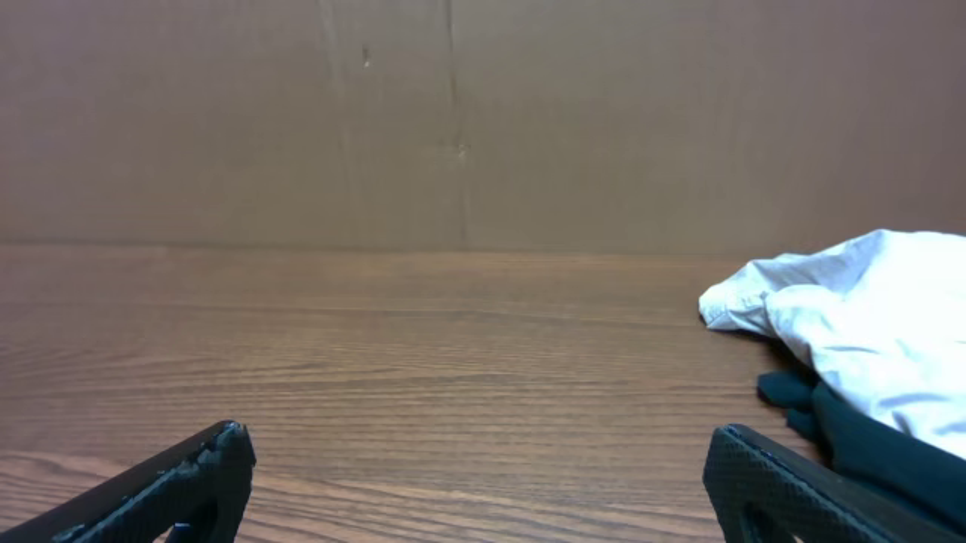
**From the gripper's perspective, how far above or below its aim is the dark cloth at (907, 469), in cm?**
down: 11.7

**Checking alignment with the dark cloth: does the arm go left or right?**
right

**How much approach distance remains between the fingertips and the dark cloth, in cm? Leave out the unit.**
10.6

